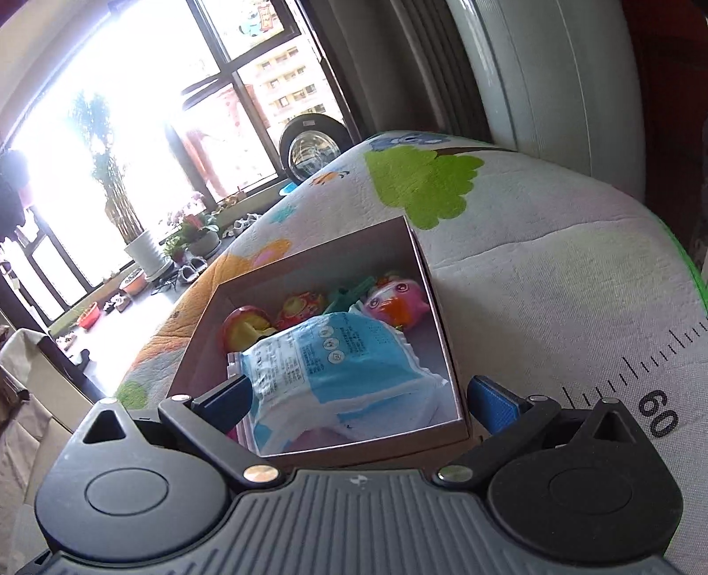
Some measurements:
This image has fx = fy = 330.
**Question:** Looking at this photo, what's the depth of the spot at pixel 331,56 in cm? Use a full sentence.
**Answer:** The spot at pixel 331,56 sits 63.2 cm from the camera.

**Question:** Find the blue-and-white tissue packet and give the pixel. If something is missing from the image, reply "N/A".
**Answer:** 336,362

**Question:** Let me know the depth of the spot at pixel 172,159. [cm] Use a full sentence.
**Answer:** From where the picture was taken, the spot at pixel 172,159 is about 226.2 cm away.

